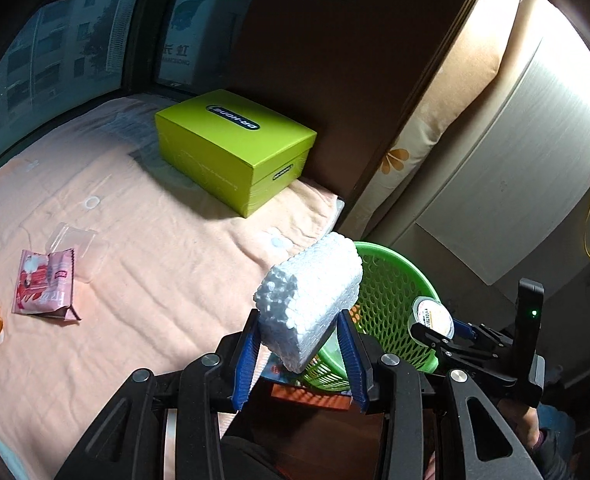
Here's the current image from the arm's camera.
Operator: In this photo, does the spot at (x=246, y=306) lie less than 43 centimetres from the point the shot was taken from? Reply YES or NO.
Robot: YES
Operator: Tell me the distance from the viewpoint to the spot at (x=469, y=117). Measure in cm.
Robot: The depth is 47.1 centimetres.
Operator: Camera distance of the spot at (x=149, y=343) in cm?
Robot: I'd say 17.0 centimetres.
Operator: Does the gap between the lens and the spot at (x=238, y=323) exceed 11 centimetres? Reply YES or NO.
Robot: YES
